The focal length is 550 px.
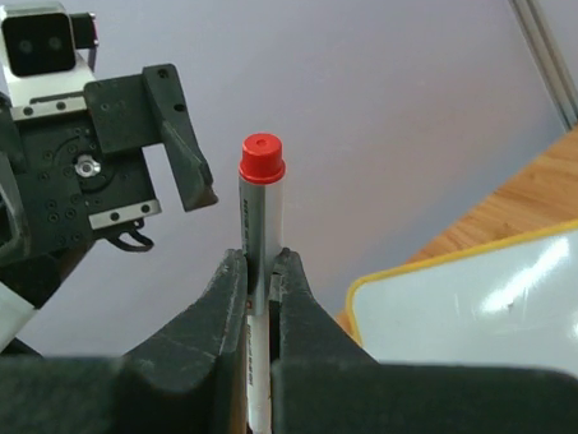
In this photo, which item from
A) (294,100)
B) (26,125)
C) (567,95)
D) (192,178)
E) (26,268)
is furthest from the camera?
(567,95)

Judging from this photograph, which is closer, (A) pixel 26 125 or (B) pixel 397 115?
(A) pixel 26 125

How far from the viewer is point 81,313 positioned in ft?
2.773

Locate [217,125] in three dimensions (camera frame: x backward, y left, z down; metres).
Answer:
(-0.825, 0.108, -0.139)

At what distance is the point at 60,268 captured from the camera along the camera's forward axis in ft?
1.442

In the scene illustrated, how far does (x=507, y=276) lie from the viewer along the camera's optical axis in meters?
0.420

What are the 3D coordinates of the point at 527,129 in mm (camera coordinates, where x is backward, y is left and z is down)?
(-978, -429, -158)

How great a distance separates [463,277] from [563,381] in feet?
1.385

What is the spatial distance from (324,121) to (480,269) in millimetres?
489

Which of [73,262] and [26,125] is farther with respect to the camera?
[73,262]

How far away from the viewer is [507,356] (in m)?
0.422

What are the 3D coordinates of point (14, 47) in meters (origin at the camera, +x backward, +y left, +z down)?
(-0.340, 0.174, -0.107)

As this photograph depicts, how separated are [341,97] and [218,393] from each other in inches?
32.88

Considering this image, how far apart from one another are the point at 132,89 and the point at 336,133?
55.4 centimetres

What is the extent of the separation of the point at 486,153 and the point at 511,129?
2.45 inches

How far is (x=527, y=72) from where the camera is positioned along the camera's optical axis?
3.105 ft

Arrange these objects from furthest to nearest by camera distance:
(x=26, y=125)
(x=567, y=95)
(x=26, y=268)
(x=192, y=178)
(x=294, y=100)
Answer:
(x=567, y=95)
(x=294, y=100)
(x=26, y=268)
(x=26, y=125)
(x=192, y=178)

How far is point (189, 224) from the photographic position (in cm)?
85.6

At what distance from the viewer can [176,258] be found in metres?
0.866

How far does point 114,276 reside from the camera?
845 millimetres

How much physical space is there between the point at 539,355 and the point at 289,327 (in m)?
0.375

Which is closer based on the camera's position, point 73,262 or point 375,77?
point 73,262

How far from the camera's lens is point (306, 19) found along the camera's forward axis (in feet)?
2.685
